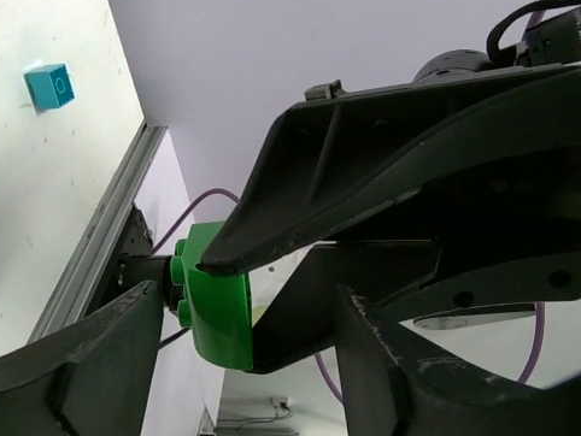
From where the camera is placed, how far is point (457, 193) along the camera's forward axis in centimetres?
17.5

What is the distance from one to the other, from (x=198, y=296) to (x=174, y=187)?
2.171 feet

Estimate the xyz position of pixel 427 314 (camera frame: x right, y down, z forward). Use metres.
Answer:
(0.047, 0.033, 0.163)

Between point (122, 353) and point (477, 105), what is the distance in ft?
0.387

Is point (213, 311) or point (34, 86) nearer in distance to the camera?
point (213, 311)

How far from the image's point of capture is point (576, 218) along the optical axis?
0.539ft

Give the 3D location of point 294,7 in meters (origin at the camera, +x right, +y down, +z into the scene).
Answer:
(0.005, -0.273, 0.627)

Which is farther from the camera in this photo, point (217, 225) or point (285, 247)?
point (217, 225)

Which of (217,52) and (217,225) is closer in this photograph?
(217,225)

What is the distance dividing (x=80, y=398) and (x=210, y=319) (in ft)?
0.180

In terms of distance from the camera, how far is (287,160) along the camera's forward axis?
0.173 metres

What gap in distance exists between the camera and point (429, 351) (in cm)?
9.1

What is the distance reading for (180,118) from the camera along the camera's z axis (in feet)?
2.408

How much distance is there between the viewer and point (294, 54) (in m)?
0.667

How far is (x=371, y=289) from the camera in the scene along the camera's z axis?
0.160 m

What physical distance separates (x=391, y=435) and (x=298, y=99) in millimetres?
668

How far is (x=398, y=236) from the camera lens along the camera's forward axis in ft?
0.625

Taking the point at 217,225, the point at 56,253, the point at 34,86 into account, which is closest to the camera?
the point at 217,225

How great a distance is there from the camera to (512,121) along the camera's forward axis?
5.59 inches

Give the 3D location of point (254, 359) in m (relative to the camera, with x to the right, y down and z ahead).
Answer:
(-0.011, 0.043, 0.141)

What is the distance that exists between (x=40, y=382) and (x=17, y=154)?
37.0 cm

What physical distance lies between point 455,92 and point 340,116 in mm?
37

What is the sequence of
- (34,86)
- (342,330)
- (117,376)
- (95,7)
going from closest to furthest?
(117,376) < (342,330) < (34,86) < (95,7)
